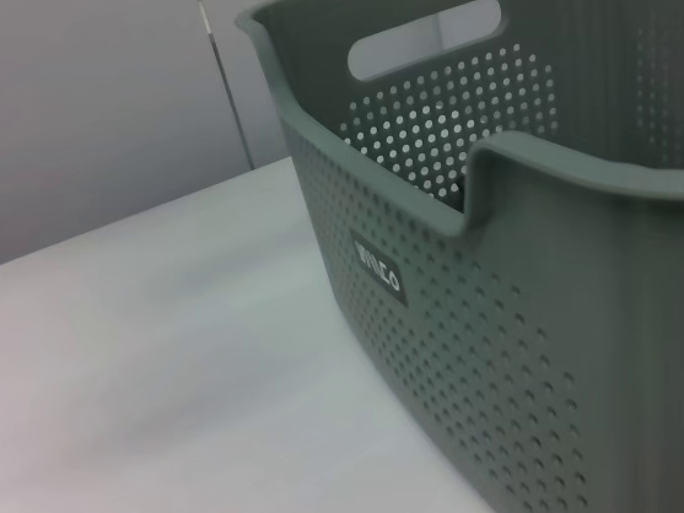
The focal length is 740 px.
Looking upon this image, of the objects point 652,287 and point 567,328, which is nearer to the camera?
point 652,287

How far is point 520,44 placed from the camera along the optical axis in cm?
49.7

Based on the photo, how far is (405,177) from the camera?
0.507 m

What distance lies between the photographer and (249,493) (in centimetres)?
37.4

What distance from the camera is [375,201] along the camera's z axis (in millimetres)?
294

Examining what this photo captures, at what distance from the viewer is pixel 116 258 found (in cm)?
64.3

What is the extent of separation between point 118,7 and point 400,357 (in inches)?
21.10

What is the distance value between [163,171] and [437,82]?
0.411 m

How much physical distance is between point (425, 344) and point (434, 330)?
2.0 cm

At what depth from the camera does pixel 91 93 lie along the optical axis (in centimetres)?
75.7

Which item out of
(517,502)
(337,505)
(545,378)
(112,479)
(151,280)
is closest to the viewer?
(545,378)

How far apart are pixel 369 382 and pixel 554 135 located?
23.4 cm

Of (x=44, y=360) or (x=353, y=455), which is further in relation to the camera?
(x=44, y=360)

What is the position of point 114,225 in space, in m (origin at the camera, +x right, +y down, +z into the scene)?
(-0.212, -0.029, 0.705)

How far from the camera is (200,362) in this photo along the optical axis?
480 millimetres

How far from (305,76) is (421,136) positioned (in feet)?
0.312

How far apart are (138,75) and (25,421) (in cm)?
40.7

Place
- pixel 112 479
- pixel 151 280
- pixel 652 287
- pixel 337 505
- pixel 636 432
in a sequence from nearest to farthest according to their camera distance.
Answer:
pixel 652 287 → pixel 636 432 → pixel 337 505 → pixel 112 479 → pixel 151 280

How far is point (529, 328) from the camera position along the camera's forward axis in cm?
22.2

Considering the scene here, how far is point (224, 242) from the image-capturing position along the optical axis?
622mm

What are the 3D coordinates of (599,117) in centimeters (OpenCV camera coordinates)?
(18.0, -9.7, 51.8)

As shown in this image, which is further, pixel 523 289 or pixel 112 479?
pixel 112 479

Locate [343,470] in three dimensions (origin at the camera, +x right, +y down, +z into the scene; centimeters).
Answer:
(0.1, 10.7, 37.2)
